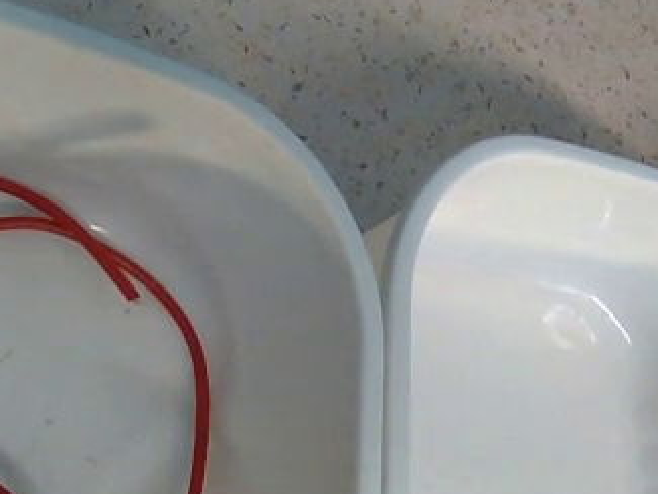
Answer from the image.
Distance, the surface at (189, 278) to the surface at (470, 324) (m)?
0.100 meters.
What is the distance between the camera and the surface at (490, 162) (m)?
0.194 meters.
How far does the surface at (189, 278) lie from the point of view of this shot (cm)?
20.2 centimeters.
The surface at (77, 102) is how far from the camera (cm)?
15.5 centimeters.
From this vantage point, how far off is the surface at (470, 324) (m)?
0.258 meters.
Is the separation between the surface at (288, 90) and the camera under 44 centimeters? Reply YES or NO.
YES.
